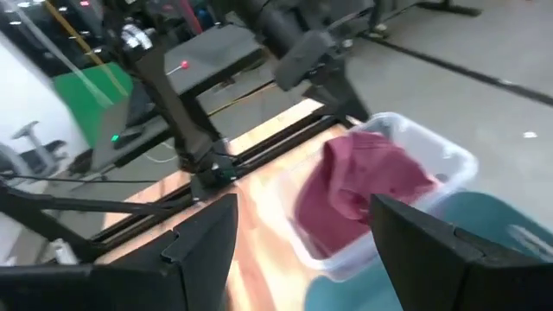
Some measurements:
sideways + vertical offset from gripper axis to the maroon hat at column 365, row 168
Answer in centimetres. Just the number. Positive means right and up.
[13.2, -12.6]
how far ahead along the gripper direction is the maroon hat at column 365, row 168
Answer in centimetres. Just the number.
33.4
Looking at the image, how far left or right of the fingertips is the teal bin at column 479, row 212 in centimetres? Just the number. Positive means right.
24.5
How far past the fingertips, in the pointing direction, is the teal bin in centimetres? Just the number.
21.4
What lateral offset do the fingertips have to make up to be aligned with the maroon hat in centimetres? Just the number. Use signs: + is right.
13.2
